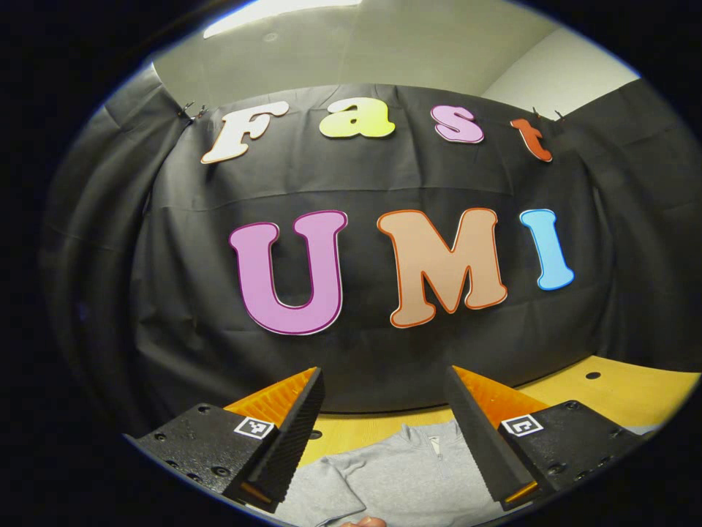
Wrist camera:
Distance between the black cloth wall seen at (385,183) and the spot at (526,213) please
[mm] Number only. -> 427
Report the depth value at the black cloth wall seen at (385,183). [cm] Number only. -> 57.2
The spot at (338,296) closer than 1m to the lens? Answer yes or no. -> yes
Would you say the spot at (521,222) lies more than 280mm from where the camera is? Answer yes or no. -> yes
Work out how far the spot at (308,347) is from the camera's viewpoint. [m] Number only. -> 0.535
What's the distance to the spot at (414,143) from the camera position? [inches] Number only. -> 23.5
